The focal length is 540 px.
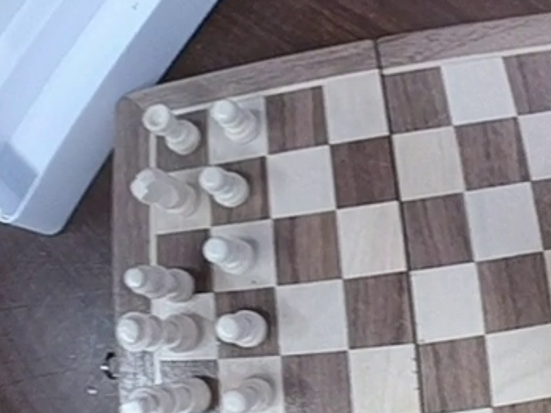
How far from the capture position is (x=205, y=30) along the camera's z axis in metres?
0.310

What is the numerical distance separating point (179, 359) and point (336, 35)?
18.7cm

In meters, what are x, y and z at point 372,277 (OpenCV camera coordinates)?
(0.041, 0.030, 0.224)

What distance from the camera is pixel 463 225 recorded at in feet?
0.713

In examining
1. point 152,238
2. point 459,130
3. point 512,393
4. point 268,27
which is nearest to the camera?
point 512,393

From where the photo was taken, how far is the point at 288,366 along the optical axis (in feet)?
0.740

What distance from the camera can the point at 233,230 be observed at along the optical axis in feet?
0.812

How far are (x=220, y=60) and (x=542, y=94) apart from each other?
0.176m

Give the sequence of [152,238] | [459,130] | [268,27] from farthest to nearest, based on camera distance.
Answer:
1. [268,27]
2. [152,238]
3. [459,130]

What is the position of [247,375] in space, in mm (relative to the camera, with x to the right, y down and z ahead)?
(-12, 75, 230)

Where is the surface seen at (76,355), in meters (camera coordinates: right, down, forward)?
(-0.113, 0.085, 0.285)

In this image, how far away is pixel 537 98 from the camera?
21.9 cm

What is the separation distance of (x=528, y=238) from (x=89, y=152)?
0.232m

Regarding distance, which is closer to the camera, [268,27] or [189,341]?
[189,341]

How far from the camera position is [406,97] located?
0.237 meters

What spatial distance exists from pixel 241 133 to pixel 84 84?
0.455ft

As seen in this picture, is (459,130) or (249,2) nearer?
(459,130)

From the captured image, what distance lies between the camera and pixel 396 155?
0.232m

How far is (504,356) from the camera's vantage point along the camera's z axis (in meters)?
0.200

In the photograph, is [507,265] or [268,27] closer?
[507,265]

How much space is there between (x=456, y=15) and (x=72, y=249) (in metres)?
0.255

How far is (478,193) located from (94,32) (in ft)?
0.864

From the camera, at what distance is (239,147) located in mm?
256
